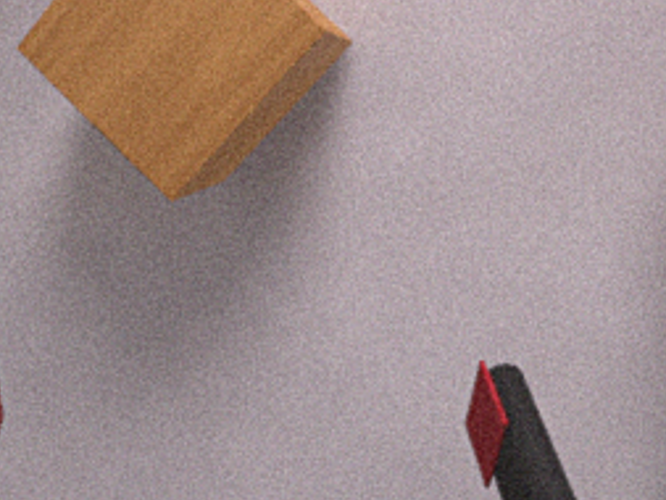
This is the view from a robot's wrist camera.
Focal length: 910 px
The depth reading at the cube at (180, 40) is 196 mm.
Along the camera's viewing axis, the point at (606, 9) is 232 mm out.
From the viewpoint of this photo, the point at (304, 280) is 253 mm away.
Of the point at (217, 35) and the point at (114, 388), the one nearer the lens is the point at (217, 35).
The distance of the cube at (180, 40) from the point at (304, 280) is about 82 mm.
